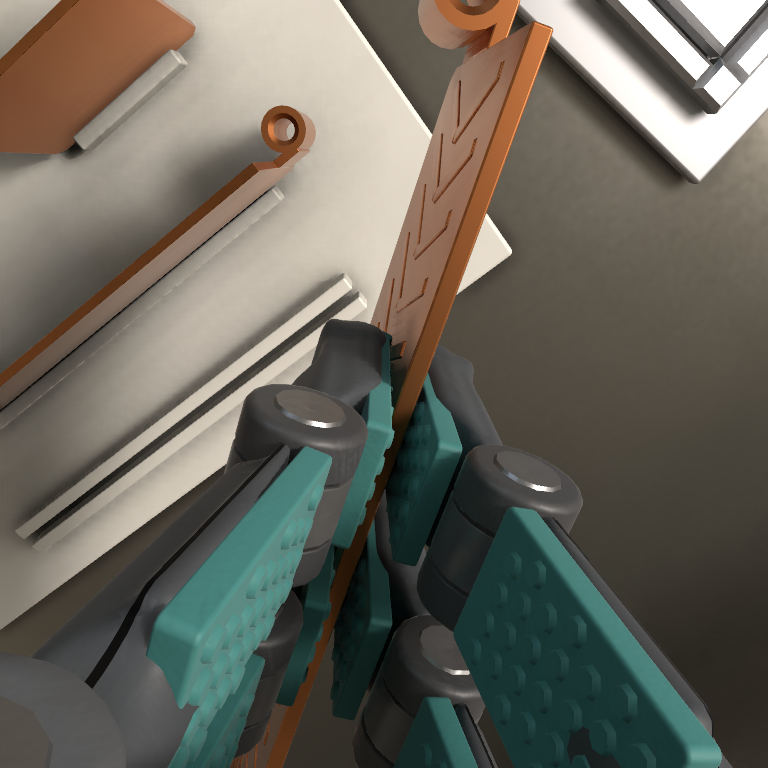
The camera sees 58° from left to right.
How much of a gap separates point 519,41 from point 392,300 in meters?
0.067

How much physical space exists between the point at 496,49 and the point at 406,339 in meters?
0.048

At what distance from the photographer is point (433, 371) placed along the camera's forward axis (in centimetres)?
11.9

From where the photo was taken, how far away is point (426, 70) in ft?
0.916

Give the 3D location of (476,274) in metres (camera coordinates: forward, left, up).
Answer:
(0.299, -0.040, 0.047)

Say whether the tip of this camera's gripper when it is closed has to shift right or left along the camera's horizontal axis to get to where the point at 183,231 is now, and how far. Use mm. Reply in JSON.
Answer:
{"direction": "left", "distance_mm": 55}

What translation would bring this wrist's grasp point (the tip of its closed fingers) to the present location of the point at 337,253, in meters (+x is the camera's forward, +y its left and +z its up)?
(0.167, 0.015, 0.074)

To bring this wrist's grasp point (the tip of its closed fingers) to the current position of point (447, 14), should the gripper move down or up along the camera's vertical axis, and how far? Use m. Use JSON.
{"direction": "up", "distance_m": 0.083}

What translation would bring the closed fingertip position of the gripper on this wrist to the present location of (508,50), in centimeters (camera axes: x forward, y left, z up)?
(-2.8, -2.2, 6.6)

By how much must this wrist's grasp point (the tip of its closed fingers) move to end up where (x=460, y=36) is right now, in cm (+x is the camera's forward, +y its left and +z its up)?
(0.3, -1.9, 8.4)

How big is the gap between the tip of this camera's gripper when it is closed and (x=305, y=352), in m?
0.175

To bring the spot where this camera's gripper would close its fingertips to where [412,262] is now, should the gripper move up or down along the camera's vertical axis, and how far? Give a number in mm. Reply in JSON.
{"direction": "up", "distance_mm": 43}

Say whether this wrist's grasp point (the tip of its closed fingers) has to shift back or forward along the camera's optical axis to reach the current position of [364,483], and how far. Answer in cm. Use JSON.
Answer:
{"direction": "back", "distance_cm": 3.3}

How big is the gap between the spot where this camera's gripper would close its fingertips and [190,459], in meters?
0.217

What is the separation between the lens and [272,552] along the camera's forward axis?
0.063 m

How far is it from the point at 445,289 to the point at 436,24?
6.3 centimetres

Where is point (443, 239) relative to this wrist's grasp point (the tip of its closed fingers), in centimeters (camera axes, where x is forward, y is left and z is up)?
(-2.1, -1.3, 4.1)

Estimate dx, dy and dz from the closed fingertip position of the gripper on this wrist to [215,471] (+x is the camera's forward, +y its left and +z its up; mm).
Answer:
(202, 76, -23)

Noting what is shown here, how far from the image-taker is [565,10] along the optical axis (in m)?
0.263

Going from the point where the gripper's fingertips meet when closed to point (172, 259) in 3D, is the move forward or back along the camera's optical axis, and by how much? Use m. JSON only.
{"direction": "forward", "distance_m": 0.129}
